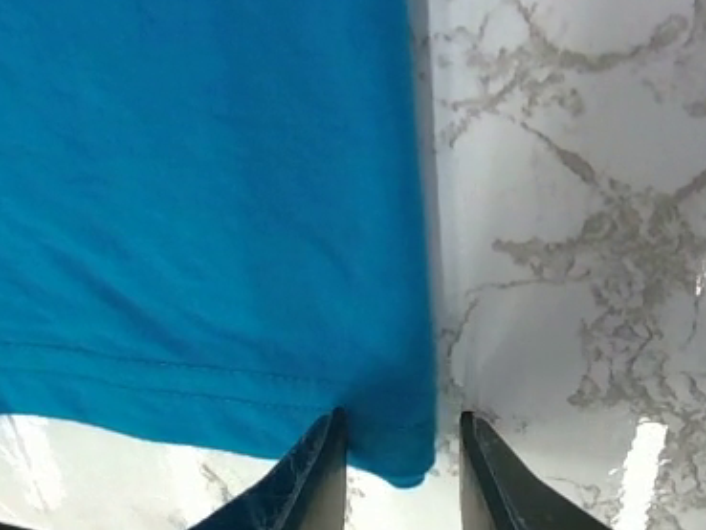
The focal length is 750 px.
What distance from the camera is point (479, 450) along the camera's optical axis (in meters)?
0.120

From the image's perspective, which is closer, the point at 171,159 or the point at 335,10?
the point at 335,10

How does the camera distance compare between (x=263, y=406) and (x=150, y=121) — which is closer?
(x=150, y=121)

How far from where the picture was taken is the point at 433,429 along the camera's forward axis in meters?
0.148

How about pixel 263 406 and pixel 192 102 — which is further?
pixel 263 406

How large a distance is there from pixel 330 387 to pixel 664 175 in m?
0.076

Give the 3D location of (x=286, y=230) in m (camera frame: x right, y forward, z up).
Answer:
(-0.012, 0.138, 0.006)

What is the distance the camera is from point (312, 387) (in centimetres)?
15.3

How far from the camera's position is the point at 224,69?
0.128 m

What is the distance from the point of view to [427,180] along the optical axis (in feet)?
0.420

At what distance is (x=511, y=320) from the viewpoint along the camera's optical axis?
0.135m

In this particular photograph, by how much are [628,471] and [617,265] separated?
0.046m

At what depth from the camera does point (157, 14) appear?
12.8 centimetres

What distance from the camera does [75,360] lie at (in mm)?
173

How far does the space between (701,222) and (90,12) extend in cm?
10.6

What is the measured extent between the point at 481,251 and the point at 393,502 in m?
0.069

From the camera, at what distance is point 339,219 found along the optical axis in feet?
0.437

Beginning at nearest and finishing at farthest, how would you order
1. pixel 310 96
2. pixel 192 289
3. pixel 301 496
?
pixel 301 496 < pixel 310 96 < pixel 192 289

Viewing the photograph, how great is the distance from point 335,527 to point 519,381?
0.145 ft

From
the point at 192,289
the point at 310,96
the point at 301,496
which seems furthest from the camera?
the point at 192,289

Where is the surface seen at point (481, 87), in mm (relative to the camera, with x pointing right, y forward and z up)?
(20, 117, 27)

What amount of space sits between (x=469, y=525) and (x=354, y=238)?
55mm

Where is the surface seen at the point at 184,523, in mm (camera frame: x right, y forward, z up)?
(-45, 197, -69)
